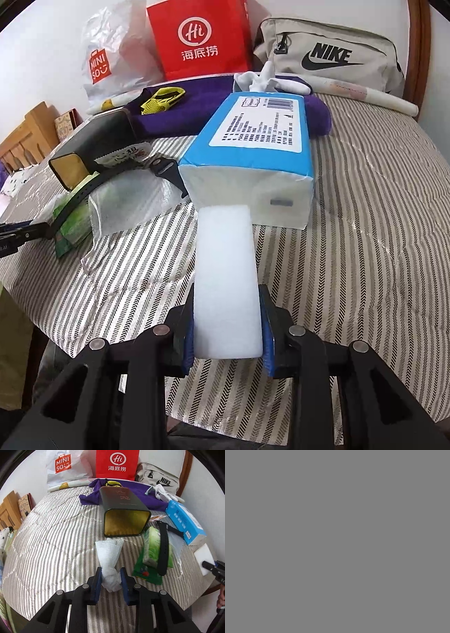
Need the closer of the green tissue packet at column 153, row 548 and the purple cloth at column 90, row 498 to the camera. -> the green tissue packet
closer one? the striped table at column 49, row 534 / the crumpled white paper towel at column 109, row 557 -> the crumpled white paper towel
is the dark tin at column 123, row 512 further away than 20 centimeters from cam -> no
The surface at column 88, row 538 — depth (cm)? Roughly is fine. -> 16 centimeters
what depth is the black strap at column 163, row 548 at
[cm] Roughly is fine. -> 12 centimeters
